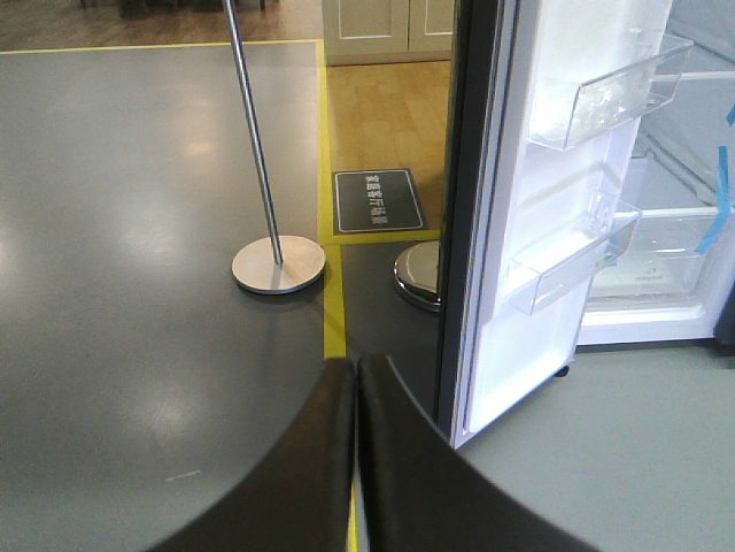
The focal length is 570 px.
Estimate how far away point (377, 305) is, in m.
1.524
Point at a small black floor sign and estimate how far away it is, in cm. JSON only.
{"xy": [378, 201], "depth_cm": 198.8}
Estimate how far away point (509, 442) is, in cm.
115.4
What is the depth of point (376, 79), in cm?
308.1
